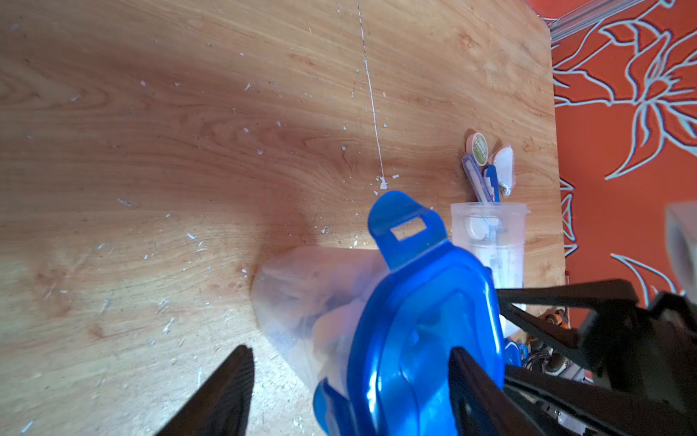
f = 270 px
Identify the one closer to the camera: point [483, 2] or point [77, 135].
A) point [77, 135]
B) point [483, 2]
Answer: A
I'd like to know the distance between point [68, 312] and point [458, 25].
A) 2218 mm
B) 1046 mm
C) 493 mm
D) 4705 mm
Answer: C
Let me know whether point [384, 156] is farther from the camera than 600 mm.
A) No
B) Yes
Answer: A
